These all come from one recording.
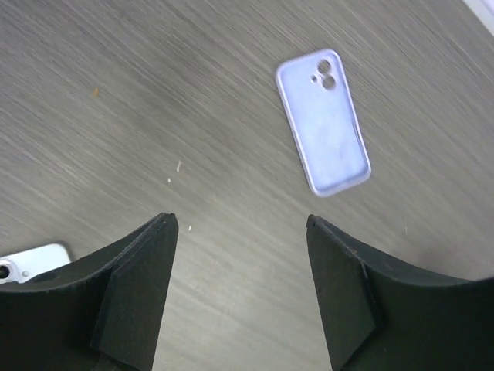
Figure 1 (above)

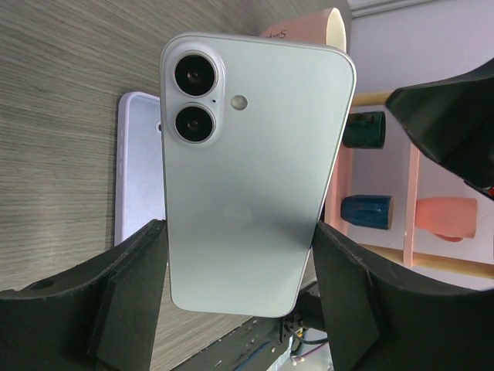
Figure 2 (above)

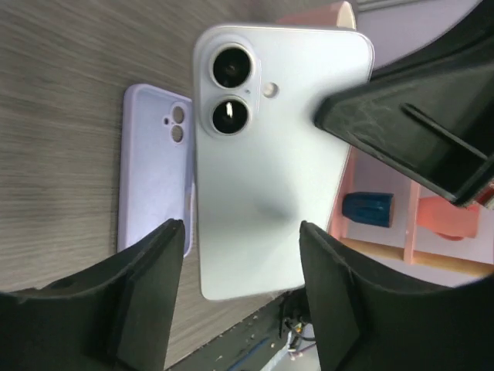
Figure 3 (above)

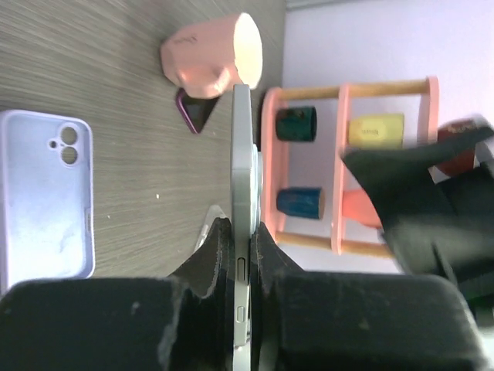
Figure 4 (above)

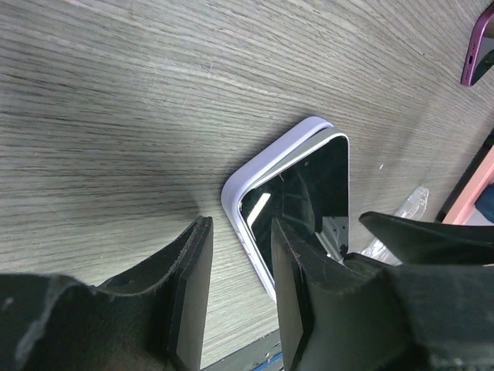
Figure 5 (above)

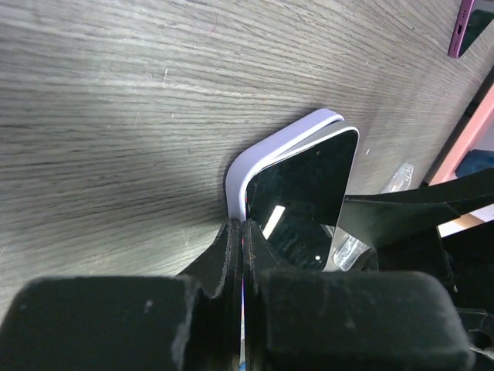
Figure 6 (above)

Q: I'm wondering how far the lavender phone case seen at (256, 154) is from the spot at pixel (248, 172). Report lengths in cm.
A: Roughly 0.9 centimeters in a straight line.
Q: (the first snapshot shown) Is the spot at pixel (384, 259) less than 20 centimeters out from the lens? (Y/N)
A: Y
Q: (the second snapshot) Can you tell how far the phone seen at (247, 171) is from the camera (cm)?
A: It's 12.3 centimeters away.
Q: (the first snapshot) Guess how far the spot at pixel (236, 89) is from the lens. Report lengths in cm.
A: Somewhere near 32.5 centimeters.
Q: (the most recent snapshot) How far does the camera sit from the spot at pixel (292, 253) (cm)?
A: It's 18.3 centimeters away.
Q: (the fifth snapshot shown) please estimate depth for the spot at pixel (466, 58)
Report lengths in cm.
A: About 26.3 centimeters.
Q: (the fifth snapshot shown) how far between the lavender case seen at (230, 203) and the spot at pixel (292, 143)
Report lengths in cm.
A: Straight line: 4.3 centimeters.
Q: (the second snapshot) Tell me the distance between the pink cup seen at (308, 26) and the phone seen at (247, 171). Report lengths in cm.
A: Roughly 28.2 centimeters in a straight line.
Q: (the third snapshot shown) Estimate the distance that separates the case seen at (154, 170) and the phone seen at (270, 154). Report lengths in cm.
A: That's roughly 16.3 centimeters.
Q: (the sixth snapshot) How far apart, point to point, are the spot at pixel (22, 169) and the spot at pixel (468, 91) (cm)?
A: I'd say 51.3 centimeters.
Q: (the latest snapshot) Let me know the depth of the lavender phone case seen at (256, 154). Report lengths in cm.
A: 13.1 centimeters, roughly.
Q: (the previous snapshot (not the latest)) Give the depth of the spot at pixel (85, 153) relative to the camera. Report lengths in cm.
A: 10.1 centimeters.
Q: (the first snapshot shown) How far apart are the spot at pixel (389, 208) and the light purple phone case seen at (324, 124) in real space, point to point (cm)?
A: It's about 13.7 centimeters.
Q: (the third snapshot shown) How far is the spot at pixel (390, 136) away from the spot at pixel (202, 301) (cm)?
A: Somewhere around 28.6 centimeters.
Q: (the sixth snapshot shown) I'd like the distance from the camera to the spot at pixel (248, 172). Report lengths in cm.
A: Approximately 12.8 centimeters.
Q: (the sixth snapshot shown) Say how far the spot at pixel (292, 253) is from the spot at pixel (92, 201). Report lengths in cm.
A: Straight line: 12.2 centimeters.
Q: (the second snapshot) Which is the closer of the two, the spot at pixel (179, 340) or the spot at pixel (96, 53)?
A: That would be the spot at pixel (96, 53).
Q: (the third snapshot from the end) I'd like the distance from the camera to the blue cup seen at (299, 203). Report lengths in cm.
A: Roughly 73.2 centimeters from the viewpoint.
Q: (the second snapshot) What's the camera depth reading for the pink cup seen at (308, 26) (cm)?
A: The depth is 33.5 centimeters.
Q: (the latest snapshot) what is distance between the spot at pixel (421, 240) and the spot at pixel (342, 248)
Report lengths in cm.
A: I'd say 14.8 centimeters.
